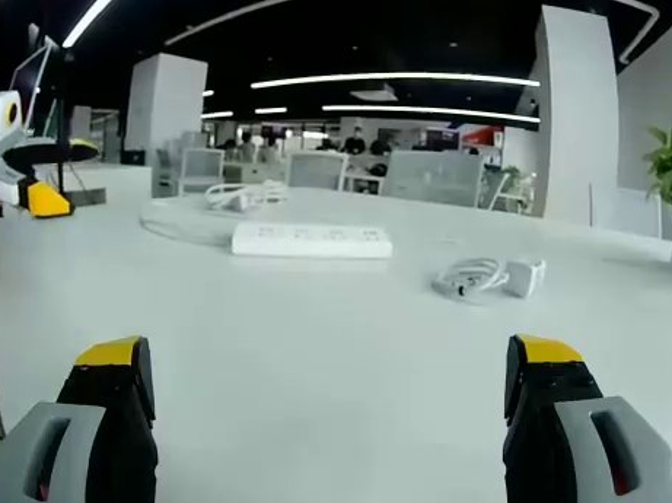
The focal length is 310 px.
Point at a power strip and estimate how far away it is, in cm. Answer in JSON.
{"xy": [311, 239], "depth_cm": 37.4}
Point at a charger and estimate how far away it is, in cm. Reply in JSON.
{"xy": [524, 277], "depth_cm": 27.2}
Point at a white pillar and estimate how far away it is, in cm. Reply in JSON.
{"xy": [576, 115], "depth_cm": 182.1}
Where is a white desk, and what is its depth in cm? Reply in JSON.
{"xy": [346, 341], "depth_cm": 19.7}
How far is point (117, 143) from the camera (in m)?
4.010
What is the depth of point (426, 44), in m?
3.260
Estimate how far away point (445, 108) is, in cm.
419.5
